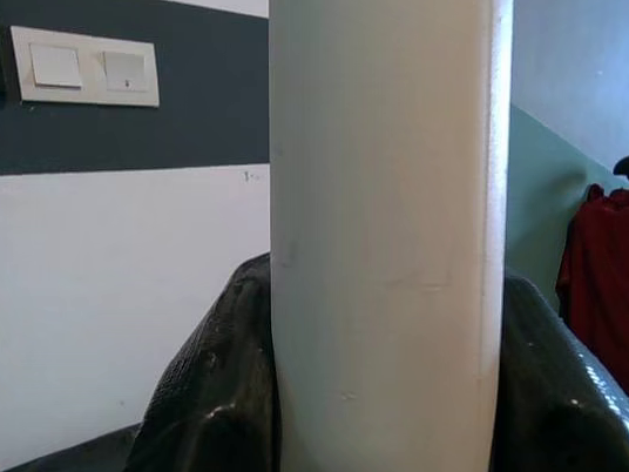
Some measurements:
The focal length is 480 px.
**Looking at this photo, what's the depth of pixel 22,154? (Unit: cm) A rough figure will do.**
~55 centimeters

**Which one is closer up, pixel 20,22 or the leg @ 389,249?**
the leg @ 389,249

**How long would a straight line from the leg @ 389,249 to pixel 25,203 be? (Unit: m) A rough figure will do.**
~0.60 meters

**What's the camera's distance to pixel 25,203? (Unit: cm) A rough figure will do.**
~55 centimeters

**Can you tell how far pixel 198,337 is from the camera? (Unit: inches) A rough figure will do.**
~3 inches

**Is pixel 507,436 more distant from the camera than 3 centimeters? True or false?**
true

